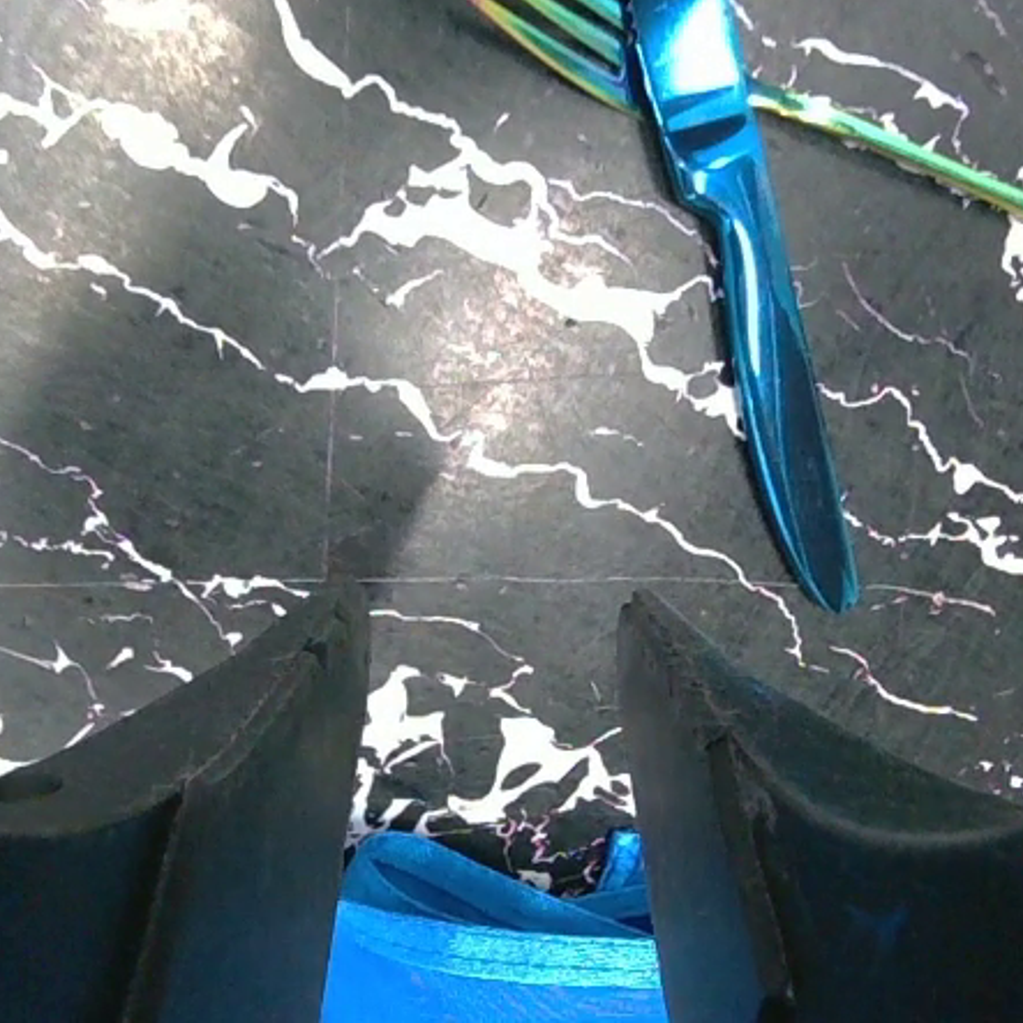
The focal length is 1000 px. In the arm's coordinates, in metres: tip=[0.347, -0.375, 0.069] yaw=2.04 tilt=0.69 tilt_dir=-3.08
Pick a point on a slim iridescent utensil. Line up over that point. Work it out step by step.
Slim iridescent utensil: at (585, 58)
Where the gripper would land: (407, 502)
Offset right in the picture ≈ 0.034 m
Offset up in the picture ≈ 0.083 m
Picture right, in the arm's axes = (cos(yaw), sin(yaw)) = (cos(2.04), sin(2.04)) = (-0.452, 0.892)
Picture up, in the arm's axes = (-sin(yaw), cos(yaw)) = (-0.892, -0.452)
Move = offset right * picture right + offset up * picture up = 0.034 * (-0.452, 0.892) + 0.083 * (-0.892, -0.452) = (-0.089, -0.007) m
Goal = tip + move = (0.347, -0.375) + (-0.089, -0.007) = (0.258, -0.382) m
Length of the move = sqrt((-0.089)^2 + (-0.007)^2) = 0.089 m
Lined up to begin with (within 0.02 m)? 0.089 >= 0.02, so no
